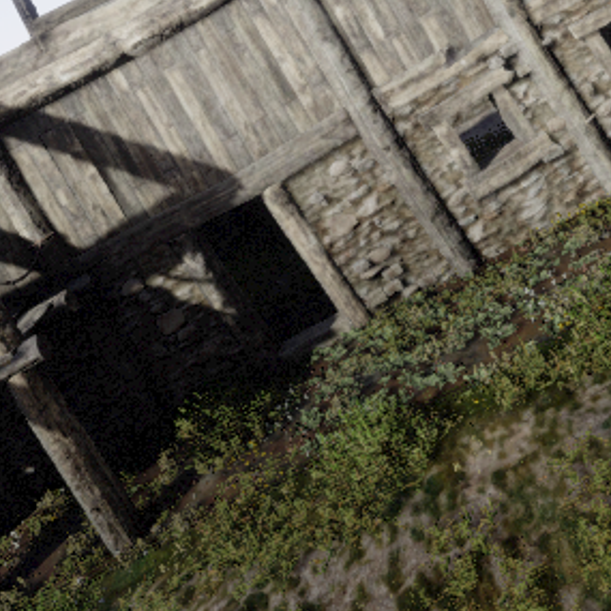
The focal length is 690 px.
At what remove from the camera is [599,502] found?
5.56 meters

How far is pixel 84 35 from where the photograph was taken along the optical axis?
8984 mm

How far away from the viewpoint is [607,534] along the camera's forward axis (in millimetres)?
5244

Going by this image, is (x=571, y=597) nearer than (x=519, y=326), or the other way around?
(x=571, y=597)

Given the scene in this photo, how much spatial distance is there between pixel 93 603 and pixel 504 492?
15.3 feet

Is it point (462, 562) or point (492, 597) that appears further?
point (462, 562)

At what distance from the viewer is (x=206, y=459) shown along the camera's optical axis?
31.4 ft

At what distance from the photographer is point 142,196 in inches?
381

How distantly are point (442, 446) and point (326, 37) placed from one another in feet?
17.6

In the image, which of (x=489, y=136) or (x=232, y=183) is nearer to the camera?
(x=232, y=183)

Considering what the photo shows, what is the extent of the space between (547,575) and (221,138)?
258 inches

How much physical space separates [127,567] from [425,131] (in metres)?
6.38

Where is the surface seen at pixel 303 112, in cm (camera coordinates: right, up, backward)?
(-3, 272, -925)

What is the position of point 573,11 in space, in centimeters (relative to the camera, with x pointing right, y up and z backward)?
(374, 408, -873)

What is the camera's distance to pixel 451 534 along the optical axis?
607cm

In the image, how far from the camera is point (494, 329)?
328 inches

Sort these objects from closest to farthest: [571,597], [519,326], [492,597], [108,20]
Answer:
[571,597] → [492,597] → [519,326] → [108,20]

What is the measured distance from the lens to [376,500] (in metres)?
6.92

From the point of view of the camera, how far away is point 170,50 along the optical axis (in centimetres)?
905

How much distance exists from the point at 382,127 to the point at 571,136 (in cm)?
270

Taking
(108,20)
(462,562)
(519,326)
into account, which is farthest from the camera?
(108,20)

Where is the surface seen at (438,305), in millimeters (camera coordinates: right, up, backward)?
(1813, 63, -9354)

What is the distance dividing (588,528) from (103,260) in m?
7.09
